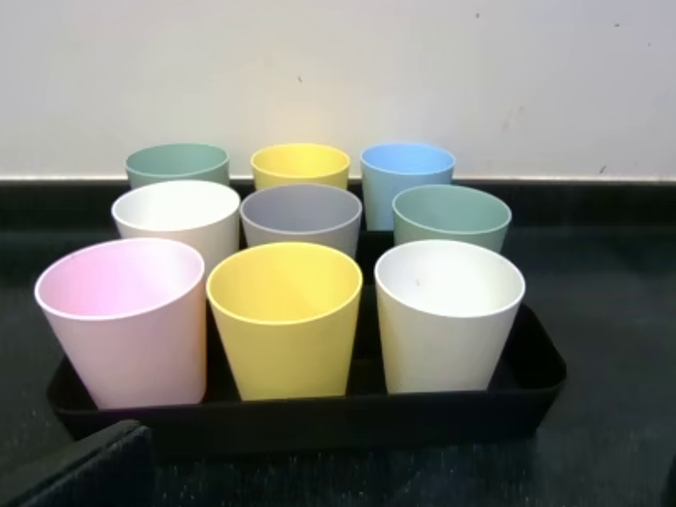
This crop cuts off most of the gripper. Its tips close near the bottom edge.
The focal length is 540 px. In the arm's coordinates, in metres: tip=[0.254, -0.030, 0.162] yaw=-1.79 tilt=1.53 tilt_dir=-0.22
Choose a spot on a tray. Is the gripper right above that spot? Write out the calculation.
Tray: at (304, 423)
Spot straight below the gripper: below the image
Gap right in the image ≈ -0.042 m
Gap up in the image ≈ 0.131 m
Image right, in the arm's axes = (cos(yaw), sin(yaw)) = (cos(-1.79), sin(-1.79)) = (-0.217, -0.976)
Image up, in the arm's axes = (-sin(yaw), cos(yaw)) = (0.976, -0.217)
Move = gap right * image right + gap up * image up = -0.042 * (-0.217, -0.976) + 0.131 * (0.976, -0.217) = (0.137, 0.013) m
Target = tip + move = (0.254, -0.030) + (0.137, 0.013) = (0.391, -0.017) m
Distance to move = sqrt(0.137^2 + 0.013^2) = 0.138 m
Lined up (within 0.02 m)? 0.138 >= 0.02, so no
